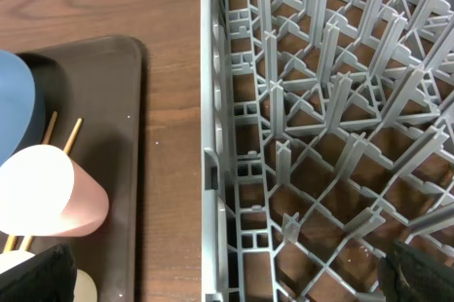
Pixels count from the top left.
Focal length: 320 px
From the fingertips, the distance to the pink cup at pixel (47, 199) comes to eight inches.
